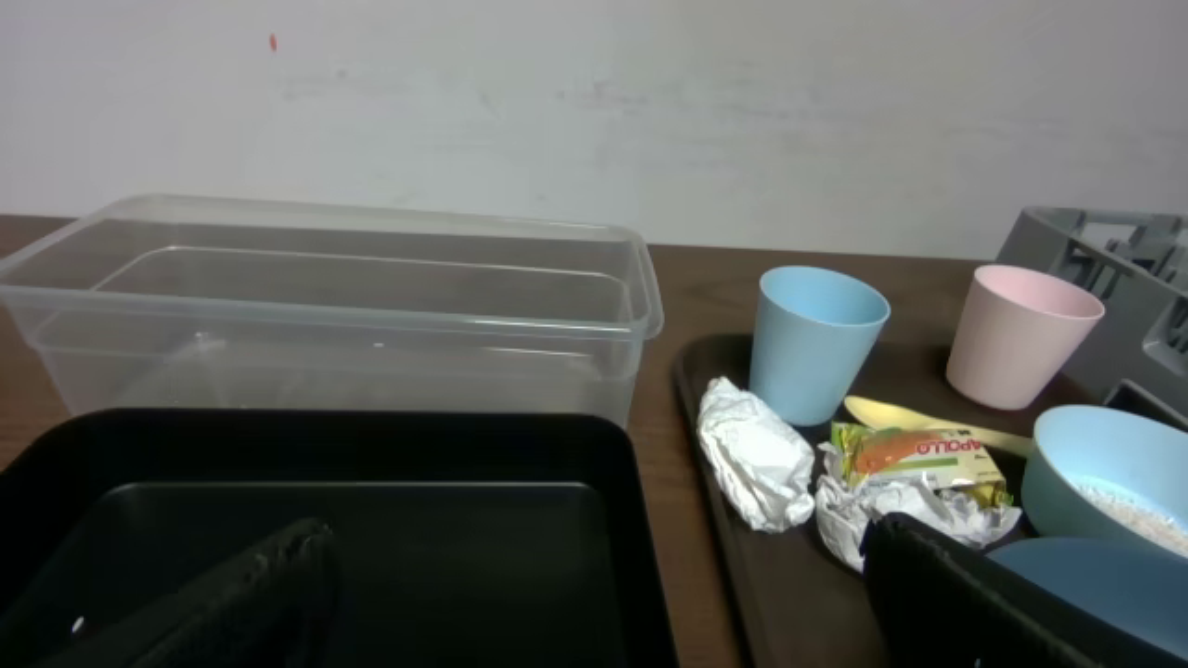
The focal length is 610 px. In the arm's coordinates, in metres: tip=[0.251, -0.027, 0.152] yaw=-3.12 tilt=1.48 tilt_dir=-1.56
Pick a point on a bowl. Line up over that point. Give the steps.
Bowl: pixel (1110, 455)
Spot straight below the gripper: below the picture
Gap right in the picture ≈ 0.315 m
Gap up in the picture ≈ 0.196 m
Picture right, in the arm's axes = (cos(yaw), sin(yaw)) = (cos(-3.12), sin(-3.12)) = (-1.000, -0.022)
Picture up, in the arm's axes = (-sin(yaw), cos(yaw)) = (0.022, -1.000)
Move = gap right × picture right + gap up × picture up = 0.315 × (-1.000, -0.022) + 0.196 × (0.022, -1.000) = (-0.311, -0.203) m
New position = tip + move = (0.251, -0.027) + (-0.311, -0.203) = (-0.060, -0.230) m
Distance to move = √((-0.311)² + (-0.203)²) = 0.371 m
Lined up already (within 0.02 m)? 0.371 ≥ 0.02, so no
